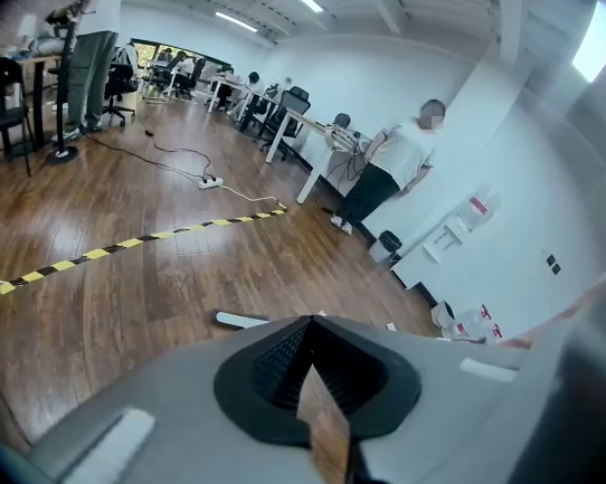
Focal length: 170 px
Measured in 3D, the distance from the person at (391,172) to the spot at pixel (253,262) is 135 centimetres.
The camera is separated from the spot at pixel (350,134) by 140 centimetres.
With the spot at pixel (346,294) set to zero depth, the spot at pixel (360,256) sits at 47 centimetres.
The spot at pixel (350,134) and the spot at pixel (232,208) are 126 centimetres apart.
Along the camera's viewing axis, the spot at pixel (232,208) is 116 centimetres out.
